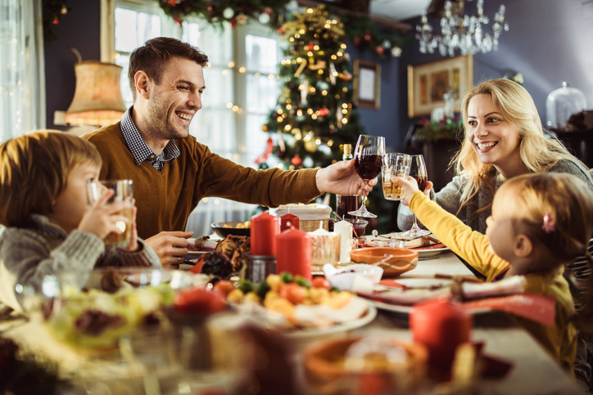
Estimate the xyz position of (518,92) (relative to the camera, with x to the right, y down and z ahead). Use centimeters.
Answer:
(103, -48, 212)

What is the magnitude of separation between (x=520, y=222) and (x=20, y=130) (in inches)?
143

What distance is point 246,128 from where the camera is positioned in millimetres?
5172

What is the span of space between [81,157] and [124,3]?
12.6 ft

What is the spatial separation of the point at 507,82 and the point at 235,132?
134 inches

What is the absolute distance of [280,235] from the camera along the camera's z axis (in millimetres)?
1105

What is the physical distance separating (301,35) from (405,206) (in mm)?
3373

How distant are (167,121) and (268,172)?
52 cm

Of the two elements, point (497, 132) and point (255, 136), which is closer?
point (497, 132)

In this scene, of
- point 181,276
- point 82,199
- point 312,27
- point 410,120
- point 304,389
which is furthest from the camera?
point 410,120

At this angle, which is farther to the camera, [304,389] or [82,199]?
[82,199]

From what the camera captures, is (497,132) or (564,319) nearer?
(564,319)

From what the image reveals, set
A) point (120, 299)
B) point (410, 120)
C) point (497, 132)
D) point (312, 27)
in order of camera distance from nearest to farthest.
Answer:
point (120, 299) → point (497, 132) → point (312, 27) → point (410, 120)

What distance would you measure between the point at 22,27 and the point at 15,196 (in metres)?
3.17

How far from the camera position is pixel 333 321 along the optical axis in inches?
29.9

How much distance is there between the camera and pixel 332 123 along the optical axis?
493 centimetres

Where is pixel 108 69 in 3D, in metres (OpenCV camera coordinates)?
(-1.41, -0.97, 3.44)

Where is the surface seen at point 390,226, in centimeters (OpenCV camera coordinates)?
(111, 35, 543)

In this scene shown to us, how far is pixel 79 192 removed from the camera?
1122 mm

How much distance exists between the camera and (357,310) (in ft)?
2.70

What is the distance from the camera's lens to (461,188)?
233cm

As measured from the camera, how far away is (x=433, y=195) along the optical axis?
2.06 meters

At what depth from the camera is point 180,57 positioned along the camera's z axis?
1995mm
